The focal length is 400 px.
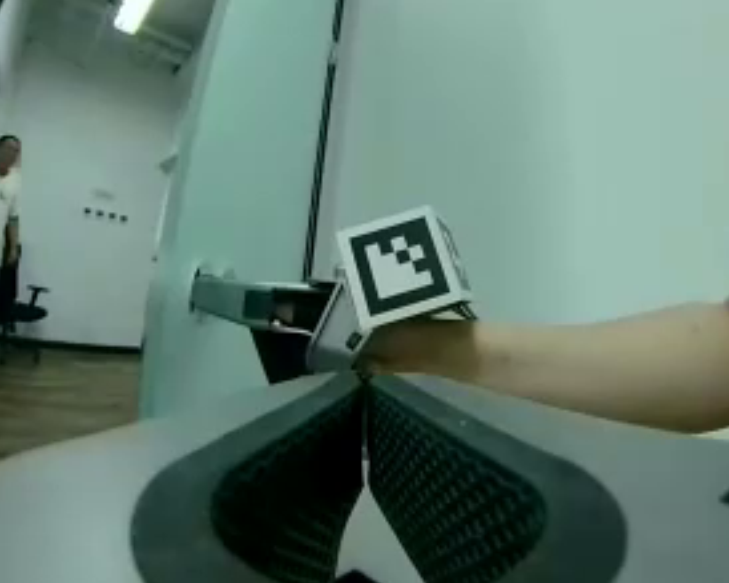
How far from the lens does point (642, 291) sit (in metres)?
0.715

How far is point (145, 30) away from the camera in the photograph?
3.102 metres

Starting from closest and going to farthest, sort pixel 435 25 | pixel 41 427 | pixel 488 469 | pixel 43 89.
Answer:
pixel 488 469
pixel 435 25
pixel 41 427
pixel 43 89

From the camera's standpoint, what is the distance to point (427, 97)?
3.632 feet

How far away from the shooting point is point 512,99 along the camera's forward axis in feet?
2.986

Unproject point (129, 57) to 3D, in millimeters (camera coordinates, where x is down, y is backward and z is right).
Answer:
(-2347, -3387, -2551)

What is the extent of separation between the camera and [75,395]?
237.6 centimetres

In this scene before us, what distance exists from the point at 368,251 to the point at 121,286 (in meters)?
4.159

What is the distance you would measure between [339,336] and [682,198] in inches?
30.17

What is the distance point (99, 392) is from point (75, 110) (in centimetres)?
268.5

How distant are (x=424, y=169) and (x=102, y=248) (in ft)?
11.883

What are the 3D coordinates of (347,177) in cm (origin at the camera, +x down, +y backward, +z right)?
(-31.5, -108.3, -4.9)

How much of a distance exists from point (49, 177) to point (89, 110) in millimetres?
779

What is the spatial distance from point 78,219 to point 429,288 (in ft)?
13.690

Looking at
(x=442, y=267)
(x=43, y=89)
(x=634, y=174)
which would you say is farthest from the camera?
(x=43, y=89)

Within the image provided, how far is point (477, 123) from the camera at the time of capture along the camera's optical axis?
982 mm

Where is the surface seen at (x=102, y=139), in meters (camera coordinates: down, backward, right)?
(-1.375, -3.365, -2.630)

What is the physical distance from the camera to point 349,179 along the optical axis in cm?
108.7

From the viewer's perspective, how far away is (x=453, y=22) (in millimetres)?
1038

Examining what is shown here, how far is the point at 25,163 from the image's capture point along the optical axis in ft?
9.579

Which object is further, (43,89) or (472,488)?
(43,89)

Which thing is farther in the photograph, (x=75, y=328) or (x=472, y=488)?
(x=75, y=328)

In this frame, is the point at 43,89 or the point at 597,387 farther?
the point at 43,89
